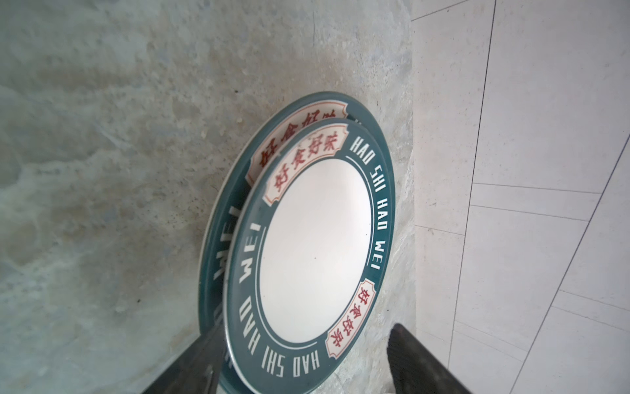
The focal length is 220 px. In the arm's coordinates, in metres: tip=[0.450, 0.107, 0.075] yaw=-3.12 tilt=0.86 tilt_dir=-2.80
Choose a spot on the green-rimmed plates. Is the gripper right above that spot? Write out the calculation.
Green-rimmed plates: pixel (317, 252)
Spot straight below the gripper: (258, 288)
Error right in the image ≈ 0.052 m
Error up in the image ≈ 0.001 m
Image right, in the arm's axes = (cos(yaw), sin(yaw)) = (cos(-3.12), sin(-3.12)) = (-1.000, -0.022)
Image up, in the arm's axes = (-sin(yaw), cos(yaw)) = (0.022, -1.000)
Move = error right · image right + error up · image up = 0.052 · (-1.000, -0.022) + 0.001 · (0.022, -1.000) = (-0.052, -0.002) m
Target = tip + move = (0.450, 0.107) + (-0.052, -0.002) = (0.398, 0.105) m
Distance to move = √((-0.052)² + (-0.002)²) = 0.052 m
Lined up (within 0.02 m)? 0.052 ≥ 0.02, so no
